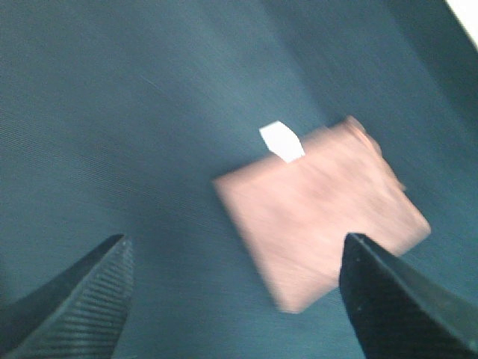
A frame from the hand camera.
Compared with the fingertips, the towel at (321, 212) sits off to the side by 10 cm to the right.
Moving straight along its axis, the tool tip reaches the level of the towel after 28 cm.
